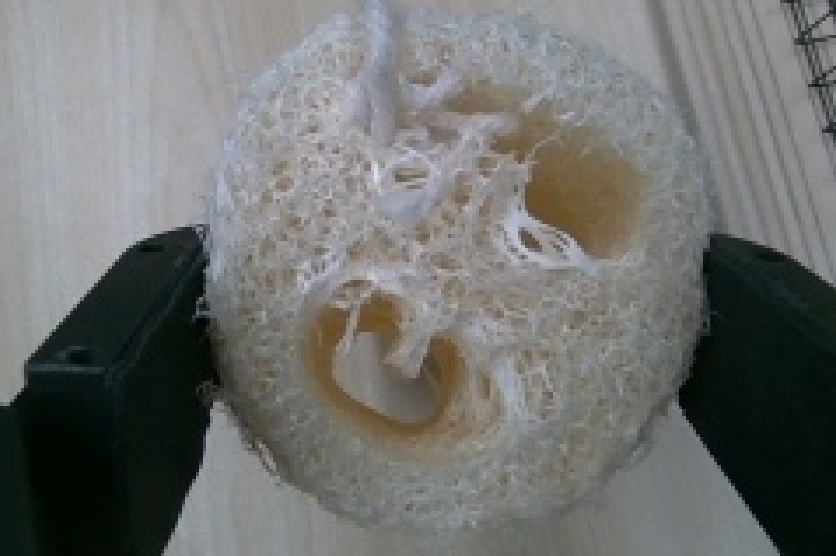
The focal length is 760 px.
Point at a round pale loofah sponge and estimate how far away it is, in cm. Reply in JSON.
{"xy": [459, 201], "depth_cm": 7.2}
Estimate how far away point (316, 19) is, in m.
0.22
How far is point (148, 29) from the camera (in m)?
0.22
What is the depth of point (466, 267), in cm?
7.1
